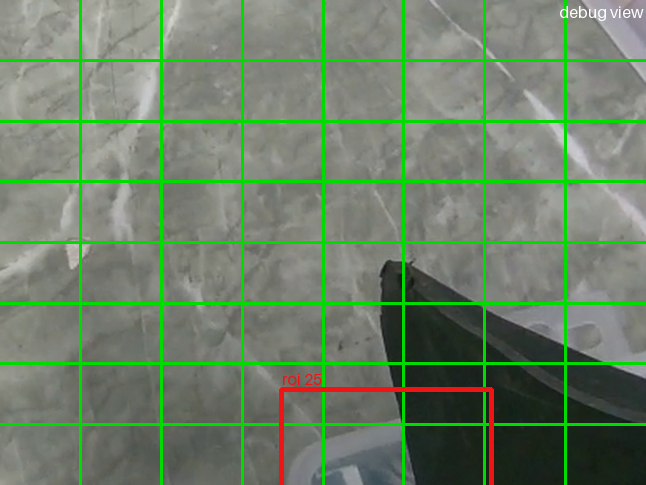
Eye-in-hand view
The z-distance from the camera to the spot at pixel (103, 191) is 19.7 centimetres.
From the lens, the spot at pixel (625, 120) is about 24.4 centimetres away.
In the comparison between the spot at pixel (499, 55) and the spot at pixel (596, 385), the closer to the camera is the spot at pixel (596, 385).
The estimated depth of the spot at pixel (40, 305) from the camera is 18.3 centimetres.
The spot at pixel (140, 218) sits 19.7 centimetres from the camera.
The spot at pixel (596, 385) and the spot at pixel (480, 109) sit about 15.8 centimetres from each other.
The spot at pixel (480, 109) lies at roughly 23.4 centimetres from the camera.
